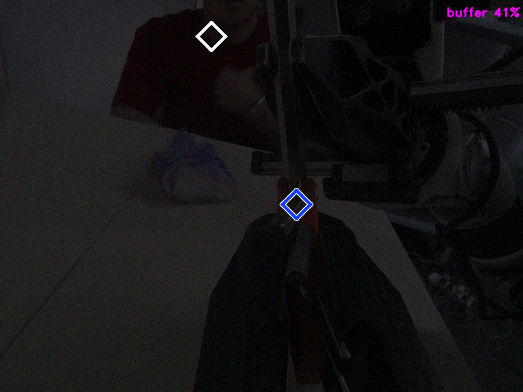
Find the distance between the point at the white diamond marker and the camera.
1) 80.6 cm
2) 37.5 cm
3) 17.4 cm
1
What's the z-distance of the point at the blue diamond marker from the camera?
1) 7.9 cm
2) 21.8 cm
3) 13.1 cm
1
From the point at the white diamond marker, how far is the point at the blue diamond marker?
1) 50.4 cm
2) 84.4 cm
2
